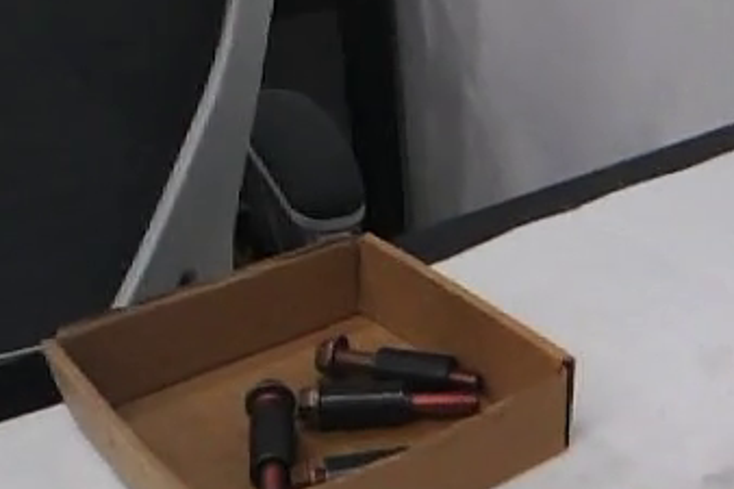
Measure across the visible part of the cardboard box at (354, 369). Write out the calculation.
Actual size: about 16.6 cm
Edges: (126, 485), (484, 304)
Apparent size = sqrt((484 - 126)^2 + (485 - 304)^2) = 401 px
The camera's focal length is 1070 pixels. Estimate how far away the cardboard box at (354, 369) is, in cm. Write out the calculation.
Distance = focal length * actual size / apparent size = 1070 * 16.6 / 401 = 44.3 cm
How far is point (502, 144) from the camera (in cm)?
137.3
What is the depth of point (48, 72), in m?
0.651
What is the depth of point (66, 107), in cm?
66.7
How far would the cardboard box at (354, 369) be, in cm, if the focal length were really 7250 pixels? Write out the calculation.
Distance = focal length * actual size / apparent size = 7250 * 16.6 / 401 = 300.1 cm
